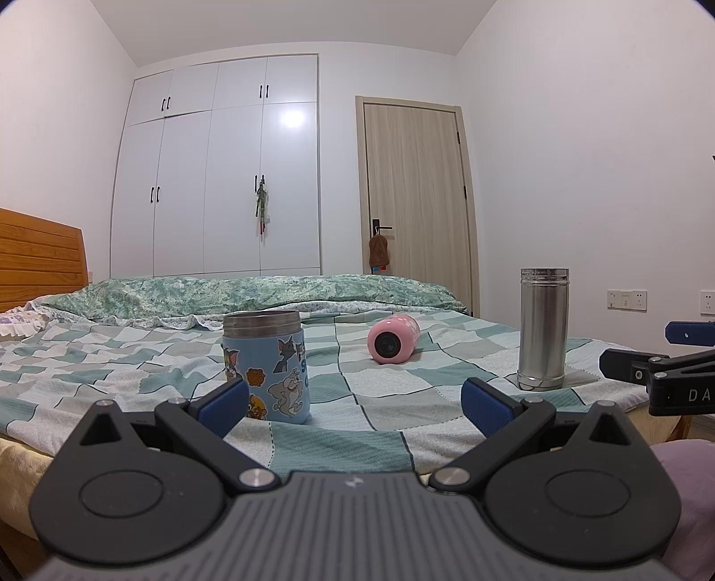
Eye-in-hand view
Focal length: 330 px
depth of point (617, 420)
Tell me briefly.
Answer: Roughly 0.07 meters from the viewpoint.
For point (207, 76) and point (187, 283), which is farther from the camera? Tell me briefly.
Answer: Point (207, 76) is deeper.
I want to know how far point (466, 421) is from point (187, 283). Tell me briefly.
Answer: They're about 1.30 meters apart.
Is point (466, 421) at less than 0.6 meters from the camera? Return a boolean.
Answer: True
Tell me if point (408, 268) is nearer to the camera than 5.6 meters. Return a boolean.
Answer: True
Point (187, 243) is how far from point (207, 76)? Tell me briefly.
Answer: About 1.46 meters, straight-line.
distance camera point (187, 243)
Tell me briefly.
Answer: About 2.20 meters.
What is the distance between the camera and point (393, 270)? Tell me briefly.
Answer: Maybe 2.43 meters.
